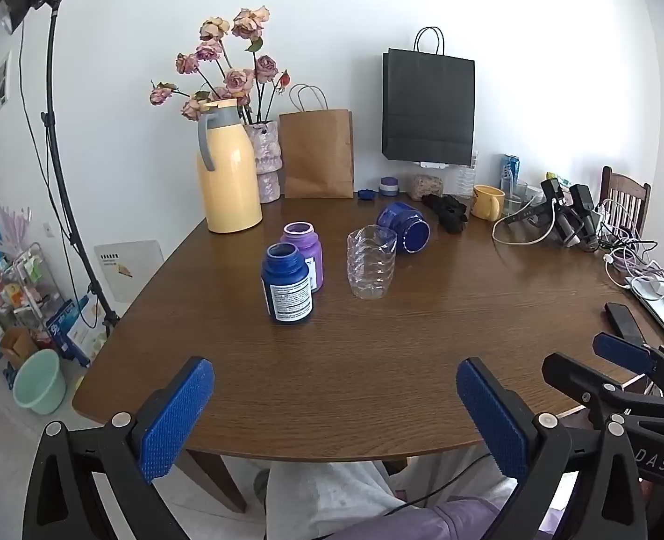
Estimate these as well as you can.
**Question:** Give the depth of the surface at (313, 79) relative to the camera. In inches, please. Just the number.
**Answer:** 27.9

**Question:** Tell me by how much the surface at (324, 177) is farther from the camera than the surface at (231, 414). In inches, please. Just the number.
**Answer:** 21.5

**Question:** Could you estimate how far the surface at (215, 284) is from the camera? In inches, please. Just the number.
**Answer:** 18.5

**Question:** The surface at (324, 177) is how far from the surface at (313, 79)? In inches, please. Just the number.
**Answer:** 12.1

**Question:** Depth of the surface at (447, 213) from the viewer? In inches, please. Just the number.
**Answer:** 25.0

**Question:** Work out whether the surface at (289, 100) or the surface at (256, 278) is the more distant one.
**Answer:** surface at (289, 100)

**Question:** How far is the surface at (215, 284) from the surface at (231, 414)? In inches, please. Just the number.
**Answer:** 10.2

